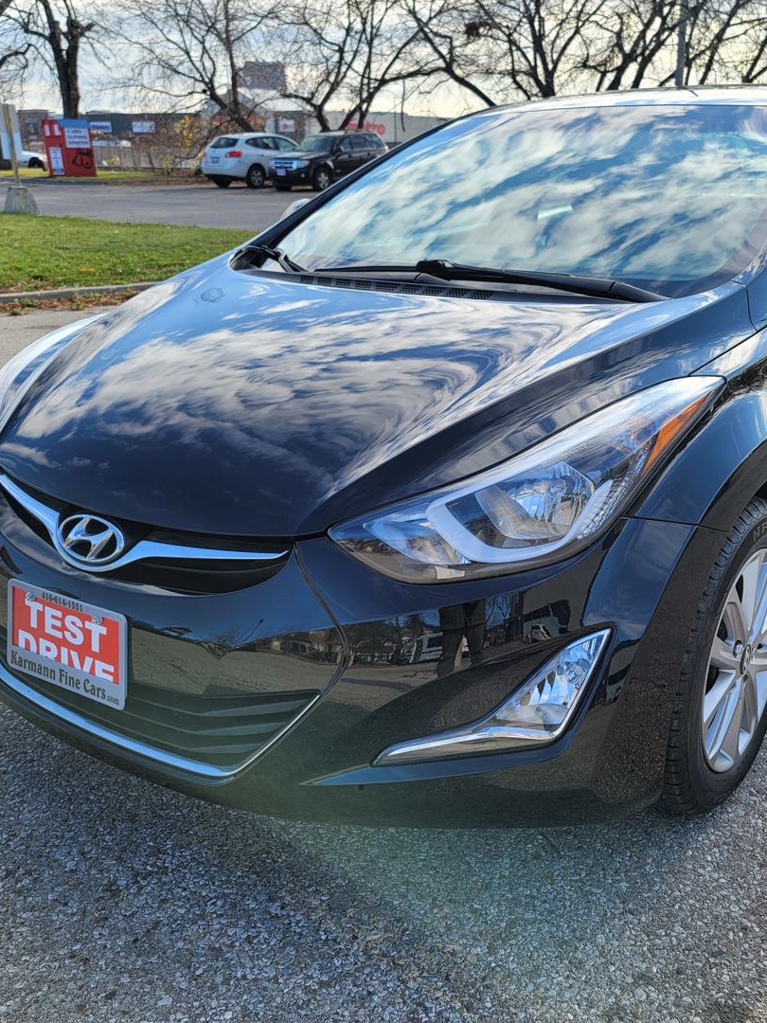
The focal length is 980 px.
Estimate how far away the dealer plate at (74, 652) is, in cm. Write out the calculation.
Edge pixels: (10, 579), (122, 709)
Real size ≈ 28.7 cm
Apparent size = √((122 − 10)² + (709 − 579)²) = 172 px
Depth = focal length × real size / apparent size = 980 × 28.7 / 172 = 163.5 cm
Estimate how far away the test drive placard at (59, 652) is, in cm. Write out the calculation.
Edge pixels: (9, 580), (122, 709)
Real size ≈ 28.8 cm
Apparent size = √((122 − 9)² + (709 − 580)²) = 171 px
Depth = focal length × real size / apparent size = 980 × 28.8 / 171 = 165.1 cm
